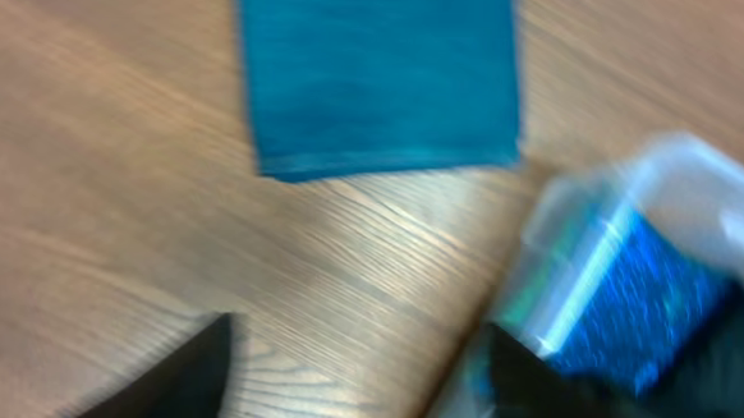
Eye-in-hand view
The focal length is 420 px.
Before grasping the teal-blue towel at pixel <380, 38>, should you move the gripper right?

yes

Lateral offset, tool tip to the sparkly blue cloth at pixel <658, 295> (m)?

My estimate is 0.241 meters right.

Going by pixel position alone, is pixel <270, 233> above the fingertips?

Yes.

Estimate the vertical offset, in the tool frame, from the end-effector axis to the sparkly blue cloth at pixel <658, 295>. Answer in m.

Shift 0.149 meters down.

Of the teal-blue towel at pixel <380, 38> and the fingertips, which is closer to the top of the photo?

The teal-blue towel at pixel <380, 38> is nearer the top of the photo than the fingertips.

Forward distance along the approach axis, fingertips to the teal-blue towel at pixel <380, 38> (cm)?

Still 27.0 centimeters.

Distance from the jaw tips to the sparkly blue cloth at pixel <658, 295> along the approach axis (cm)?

Roughly 18.7 centimeters.

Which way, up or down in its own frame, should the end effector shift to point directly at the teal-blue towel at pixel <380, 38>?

Move the gripper up.

